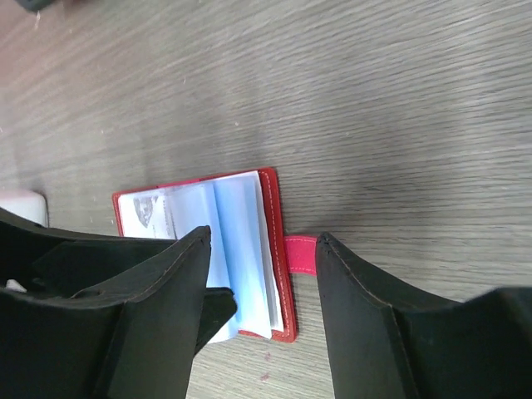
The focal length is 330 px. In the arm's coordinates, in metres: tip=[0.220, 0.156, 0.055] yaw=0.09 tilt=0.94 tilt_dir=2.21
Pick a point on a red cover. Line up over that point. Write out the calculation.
Red cover: at (267, 174)
Spot straight below the gripper: (301, 225)
Offset right in the picture ≈ -0.021 m
Offset up in the picture ≈ 0.028 m
Picture right, in the arm's axes = (cos(yaw), sin(yaw)) = (cos(0.09), sin(0.09)) = (0.996, 0.090)
Picture up, in the arm's axes = (-sin(yaw), cos(yaw)) = (-0.090, 0.996)
Move = offset right * picture right + offset up * picture up = -0.021 * (0.996, 0.090) + 0.028 * (-0.090, 0.996) = (-0.023, 0.026) m
Goal = tip + move = (0.220, 0.156) + (-0.023, 0.026) = (0.197, 0.182) m
Length of the move = sqrt((-0.023)^2 + 0.026^2) = 0.035 m
Lined up to begin with (within 0.02 m)? 0.035 >= 0.02, so no
